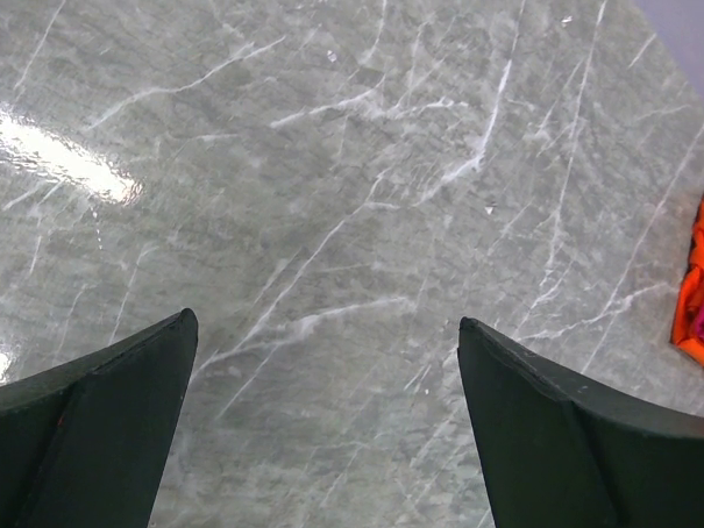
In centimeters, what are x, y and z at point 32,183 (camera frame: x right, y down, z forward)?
(-16.1, -4.1, 22.4)

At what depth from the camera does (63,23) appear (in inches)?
8.98

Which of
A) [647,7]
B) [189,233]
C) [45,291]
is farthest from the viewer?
[647,7]

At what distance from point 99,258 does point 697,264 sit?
62.8cm

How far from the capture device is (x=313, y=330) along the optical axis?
1.008 feet

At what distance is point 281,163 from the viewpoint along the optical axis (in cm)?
29.0

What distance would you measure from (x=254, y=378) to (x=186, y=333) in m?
0.155

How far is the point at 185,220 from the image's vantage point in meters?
0.262

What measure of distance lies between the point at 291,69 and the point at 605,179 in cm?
34.5

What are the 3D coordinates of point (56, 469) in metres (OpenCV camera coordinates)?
(-0.052, 0.036, 0.077)

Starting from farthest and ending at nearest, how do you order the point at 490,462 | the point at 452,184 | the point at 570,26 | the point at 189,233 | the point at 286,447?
the point at 570,26, the point at 452,184, the point at 286,447, the point at 189,233, the point at 490,462

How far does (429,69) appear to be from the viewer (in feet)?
1.136

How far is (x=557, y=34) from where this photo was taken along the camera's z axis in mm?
418

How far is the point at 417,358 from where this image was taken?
353 millimetres

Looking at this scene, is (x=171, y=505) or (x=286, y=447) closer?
(x=171, y=505)

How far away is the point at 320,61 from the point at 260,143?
0.072 meters

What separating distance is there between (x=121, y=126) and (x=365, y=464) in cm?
27.6

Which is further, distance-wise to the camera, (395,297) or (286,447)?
(395,297)

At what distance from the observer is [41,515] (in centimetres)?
7.4

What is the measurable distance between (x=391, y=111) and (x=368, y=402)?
213mm

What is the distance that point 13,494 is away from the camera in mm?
67

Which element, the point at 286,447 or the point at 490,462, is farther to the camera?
the point at 286,447

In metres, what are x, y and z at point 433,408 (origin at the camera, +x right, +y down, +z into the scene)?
(0.065, 0.116, 0.364)
